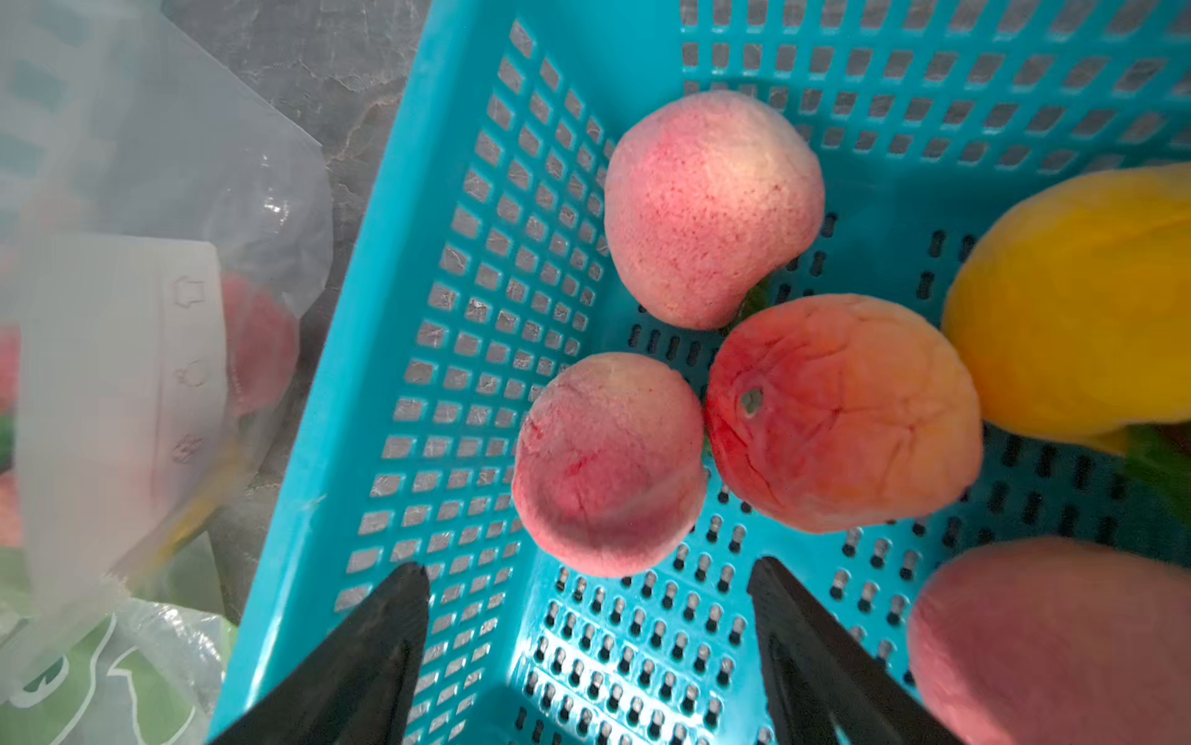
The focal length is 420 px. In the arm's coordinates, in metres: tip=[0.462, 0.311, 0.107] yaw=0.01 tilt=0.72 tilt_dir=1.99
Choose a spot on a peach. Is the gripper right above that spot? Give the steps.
Peach: at (610, 464)
Going straight down, the gripper lands at: (619, 567)
Offset right in the picture ≈ 0.000 m
Offset up in the picture ≈ 0.027 m
Picture right, in the arm's axes = (cos(yaw), sin(yaw)) = (cos(0.01), sin(0.01)) = (1.000, 0.010)
Picture up, in the arm's axes = (-sin(yaw), cos(yaw)) = (-0.010, 1.000)
Move = offset right · picture right + offset up · picture up = 0.000 · (1.000, 0.010) + 0.027 · (-0.010, 1.000) = (0.000, 0.027) m
New position = tip + move = (0.462, 0.311) + (0.000, 0.027) = (0.462, 0.338) m
Distance to move = √(0.000² + 0.027²) = 0.027 m
Lined up (within 0.02 m)? 0.027 ≥ 0.02, so no
